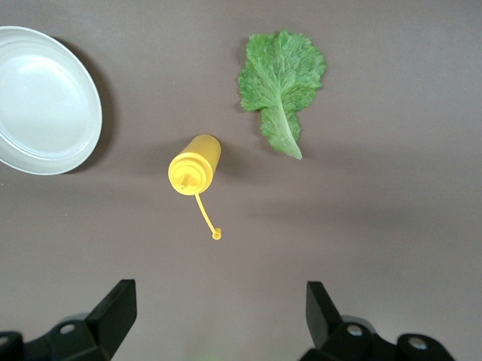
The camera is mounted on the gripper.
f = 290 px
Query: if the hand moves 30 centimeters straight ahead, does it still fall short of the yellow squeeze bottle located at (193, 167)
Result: No.
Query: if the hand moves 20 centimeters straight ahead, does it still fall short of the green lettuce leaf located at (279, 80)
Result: Yes.
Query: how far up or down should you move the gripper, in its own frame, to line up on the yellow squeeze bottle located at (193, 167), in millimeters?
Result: Up: 59 millimeters.
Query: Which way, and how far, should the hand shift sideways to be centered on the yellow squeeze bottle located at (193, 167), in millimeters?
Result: Left: 39 millimeters.
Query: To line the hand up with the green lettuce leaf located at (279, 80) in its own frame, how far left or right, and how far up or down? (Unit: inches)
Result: Right: 2.4 inches and up: 6.6 inches.
